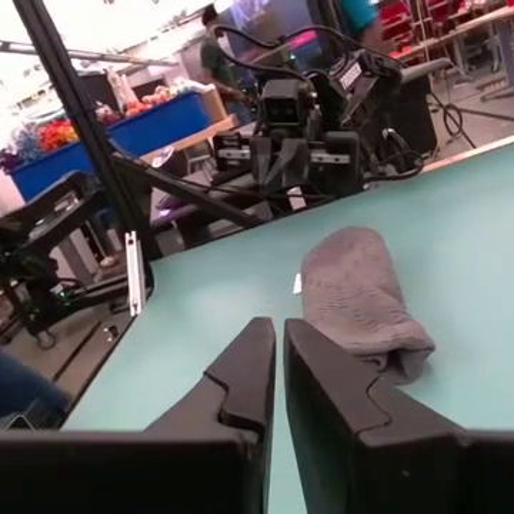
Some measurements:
lateral gap from the gripper to the cloth @ 353,301 (centimeters; use signs: + is right) = 10
the cloth @ 353,301 forward offset from the fingertips along the approach axis (centimeters) = 27
